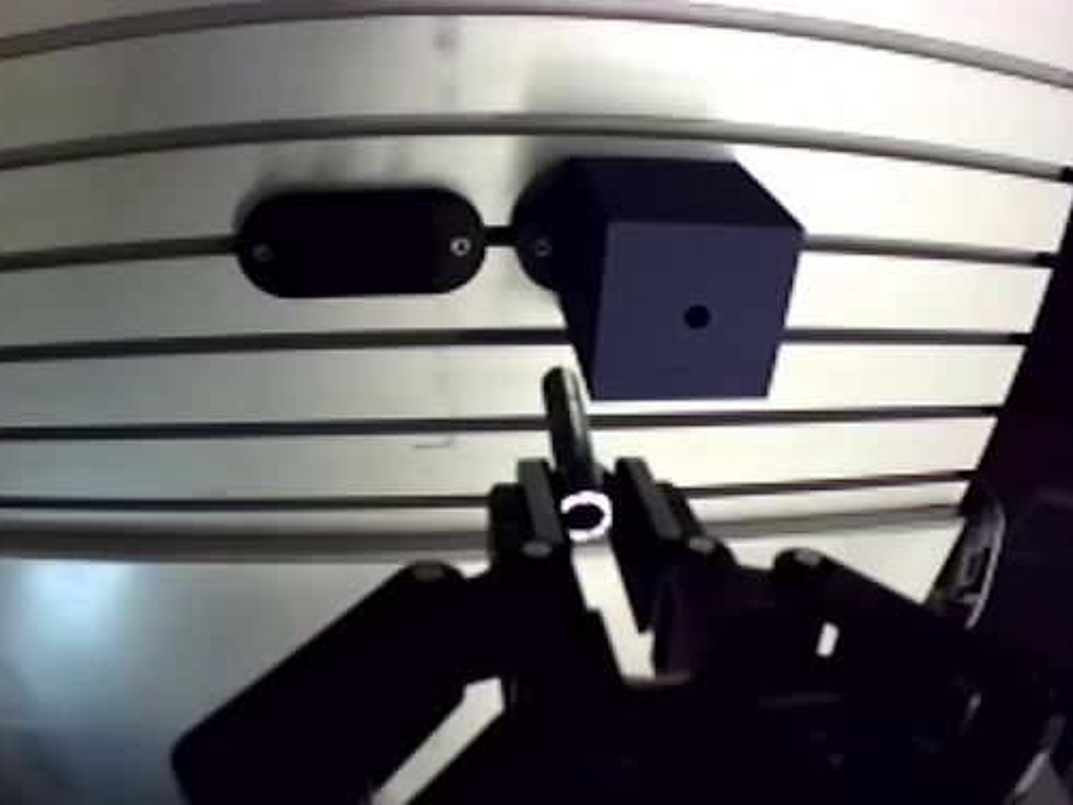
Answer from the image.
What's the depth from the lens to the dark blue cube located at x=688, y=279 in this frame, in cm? 27.9 centimeters
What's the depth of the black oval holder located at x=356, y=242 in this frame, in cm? 32.6 centimeters
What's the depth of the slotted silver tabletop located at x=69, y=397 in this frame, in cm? 38.6 centimeters
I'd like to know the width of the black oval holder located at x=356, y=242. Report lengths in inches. 1.7 inches
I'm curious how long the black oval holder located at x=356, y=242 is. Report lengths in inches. 4.2 inches
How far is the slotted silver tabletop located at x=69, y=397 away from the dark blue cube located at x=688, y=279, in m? 0.297 meters
